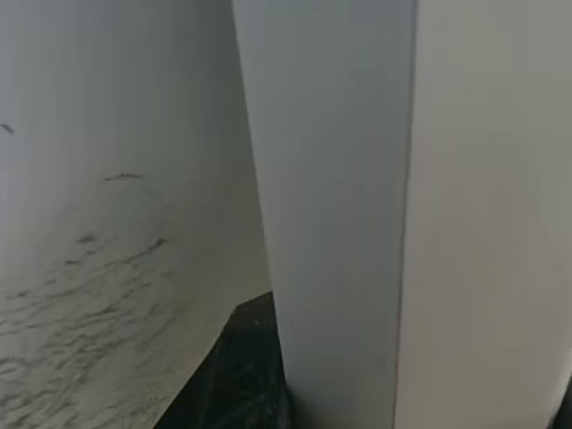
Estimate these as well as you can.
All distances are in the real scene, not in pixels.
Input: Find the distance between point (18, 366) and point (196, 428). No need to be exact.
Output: Estimated: 4 cm.
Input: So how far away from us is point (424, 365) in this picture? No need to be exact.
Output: About 6 cm.
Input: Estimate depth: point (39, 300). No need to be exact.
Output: Its depth is about 9 cm.
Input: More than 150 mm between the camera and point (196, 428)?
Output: No.
